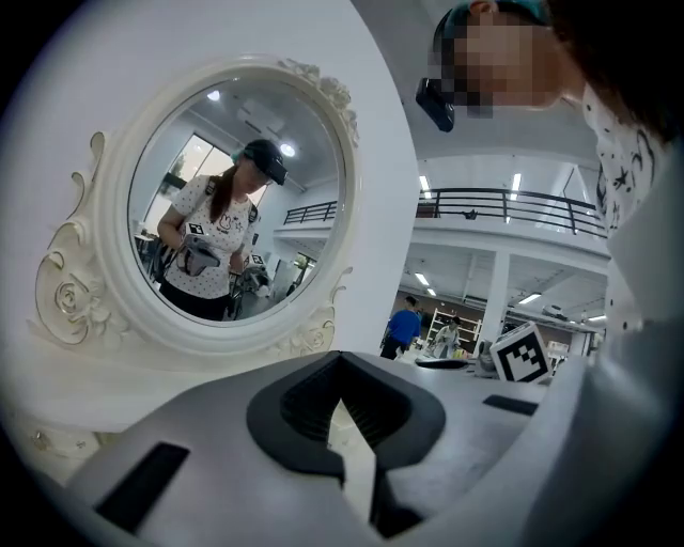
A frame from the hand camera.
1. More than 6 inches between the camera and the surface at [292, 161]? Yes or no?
yes
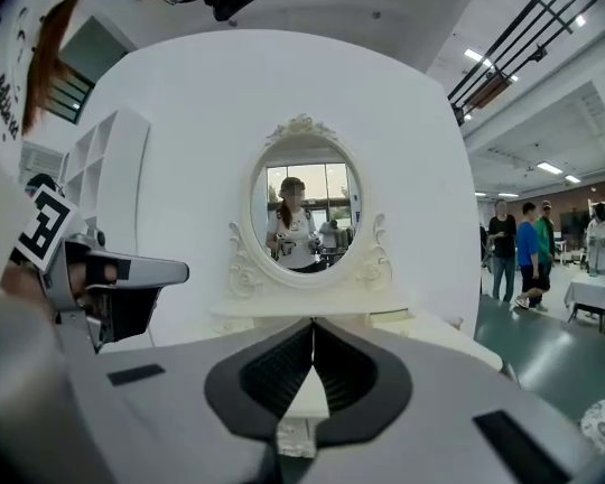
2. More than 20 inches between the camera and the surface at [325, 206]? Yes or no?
yes
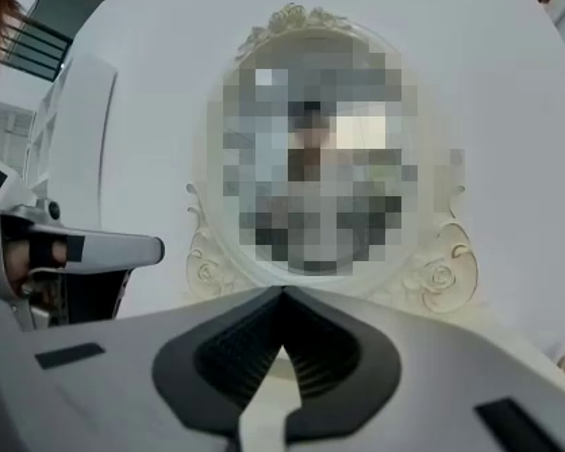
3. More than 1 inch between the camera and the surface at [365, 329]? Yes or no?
yes
